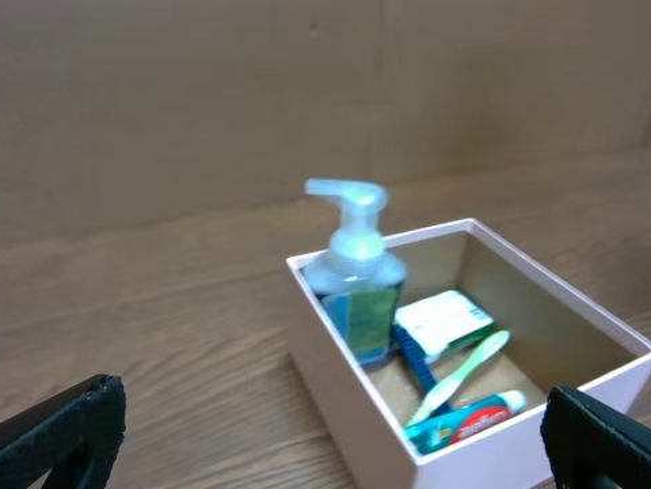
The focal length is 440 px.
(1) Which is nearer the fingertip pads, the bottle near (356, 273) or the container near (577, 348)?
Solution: Looks like the bottle.
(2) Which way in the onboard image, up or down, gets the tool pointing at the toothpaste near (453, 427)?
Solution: That's a move down.
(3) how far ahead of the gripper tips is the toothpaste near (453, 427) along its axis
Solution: 5.9 inches or so.
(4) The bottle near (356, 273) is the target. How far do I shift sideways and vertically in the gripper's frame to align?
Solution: Shift 0.7 inches to the right and 3.5 inches down.
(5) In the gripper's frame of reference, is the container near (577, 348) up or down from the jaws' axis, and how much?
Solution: You'd move 5.7 inches down.
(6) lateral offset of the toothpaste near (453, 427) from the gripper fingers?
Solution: About 3.4 inches to the right.
